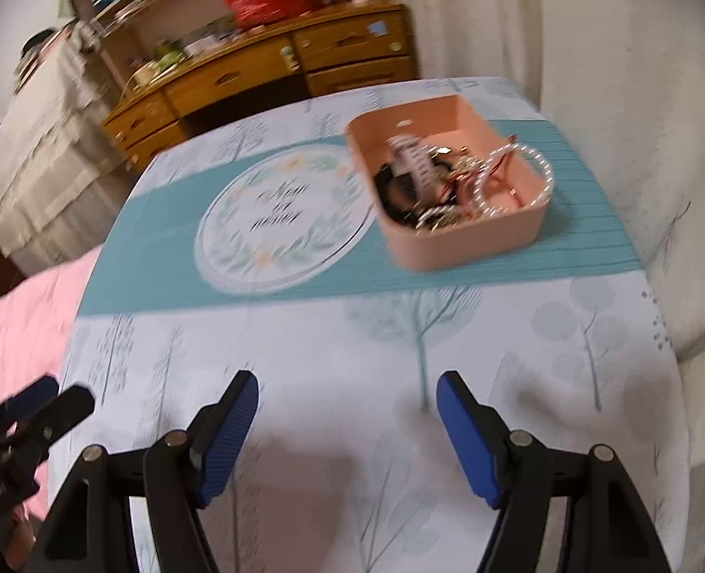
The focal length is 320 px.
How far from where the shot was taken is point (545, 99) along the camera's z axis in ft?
0.953

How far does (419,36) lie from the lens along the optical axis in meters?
0.622

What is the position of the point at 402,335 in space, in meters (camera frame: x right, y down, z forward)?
(0.034, 0.033, 0.207)

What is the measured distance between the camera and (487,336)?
0.193 m

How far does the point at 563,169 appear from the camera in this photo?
25.4 cm

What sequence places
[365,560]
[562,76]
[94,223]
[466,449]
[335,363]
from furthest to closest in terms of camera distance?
1. [94,223]
2. [562,76]
3. [335,363]
4. [365,560]
5. [466,449]

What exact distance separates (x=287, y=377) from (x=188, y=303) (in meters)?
0.134

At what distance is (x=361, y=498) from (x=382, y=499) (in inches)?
0.51

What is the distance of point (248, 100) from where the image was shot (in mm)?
899

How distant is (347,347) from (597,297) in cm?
19.4

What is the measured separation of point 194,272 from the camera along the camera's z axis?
0.287m

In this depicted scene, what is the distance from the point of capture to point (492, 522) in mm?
131

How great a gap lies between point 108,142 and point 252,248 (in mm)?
1293

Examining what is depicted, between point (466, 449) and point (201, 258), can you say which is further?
point (201, 258)

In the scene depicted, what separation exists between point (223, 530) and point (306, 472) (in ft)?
0.272

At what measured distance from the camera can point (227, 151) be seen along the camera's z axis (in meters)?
0.406

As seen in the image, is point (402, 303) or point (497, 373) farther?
point (402, 303)

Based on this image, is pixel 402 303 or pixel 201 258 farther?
pixel 201 258

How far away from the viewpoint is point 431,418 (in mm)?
175

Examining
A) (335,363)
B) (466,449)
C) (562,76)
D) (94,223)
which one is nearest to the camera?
(466,449)

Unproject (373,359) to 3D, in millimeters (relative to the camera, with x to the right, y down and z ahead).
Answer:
(14, 49, 203)

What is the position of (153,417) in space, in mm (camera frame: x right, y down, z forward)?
(-172, 113, 213)
